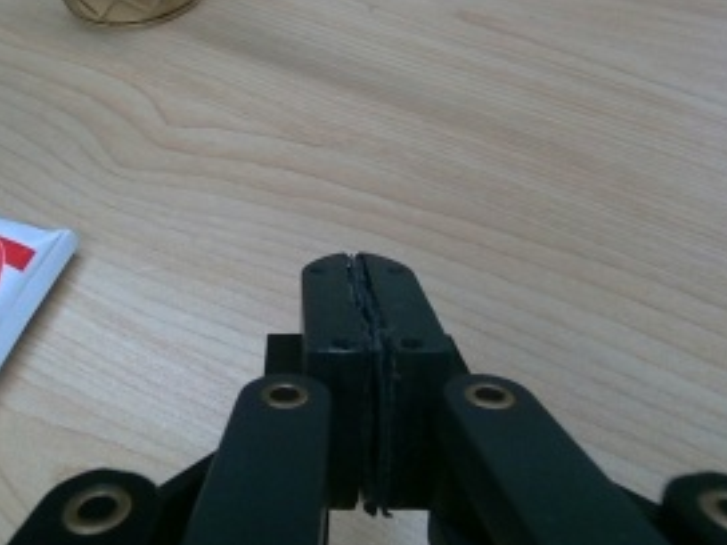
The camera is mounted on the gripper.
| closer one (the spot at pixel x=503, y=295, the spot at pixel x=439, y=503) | The spot at pixel x=439, y=503. |
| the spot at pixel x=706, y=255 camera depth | 18cm. |
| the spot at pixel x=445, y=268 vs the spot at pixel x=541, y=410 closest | The spot at pixel x=541, y=410. |
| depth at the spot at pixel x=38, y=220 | 19cm. |
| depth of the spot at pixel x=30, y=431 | 15cm. |
